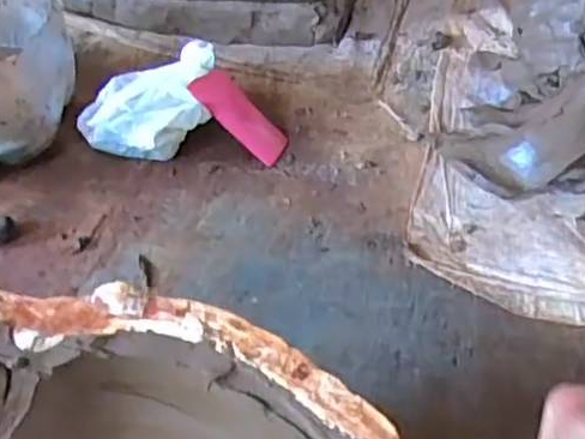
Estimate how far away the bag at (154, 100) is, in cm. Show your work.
Edges: (77, 129), (215, 63)
True size ≈ 15.1 cm
Apparent size = √((215 − 77)² + (129 − 63)²) = 153 px
Focal length ≈ 740 px
Distance from the camera = focal length × true size ÷ apparent size = 740 × 15.1 ÷ 153 = 73.0 cm
